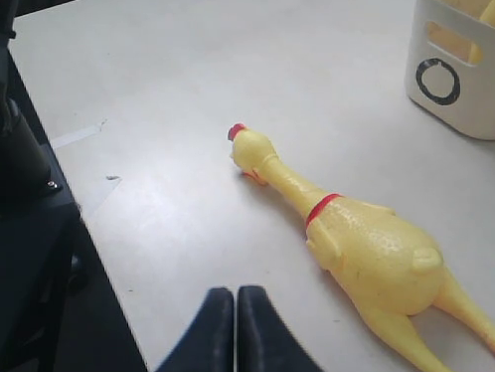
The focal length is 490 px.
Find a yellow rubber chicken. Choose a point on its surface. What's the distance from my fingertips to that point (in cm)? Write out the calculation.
Where the fingertips would meet: at (232, 321), depth ≈ 12.0 cm
Yellow rubber chicken: at (388, 264), depth ≈ 39.3 cm
Ahead = object depth - fingertip depth = 39.3 - 12.0 = 27.3 cm
Right of the fingertips ≈ 12.3 cm
Down from the fingertips ≈ 2.6 cm
Total distance = sqrt(ahead^2 + right^2 + down^2) = sqrt(27.3^2 + 12.3^2 + 2.6^2) = 30.1 cm
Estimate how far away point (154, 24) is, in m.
0.821
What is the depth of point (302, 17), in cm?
80.1
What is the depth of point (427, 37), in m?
0.558
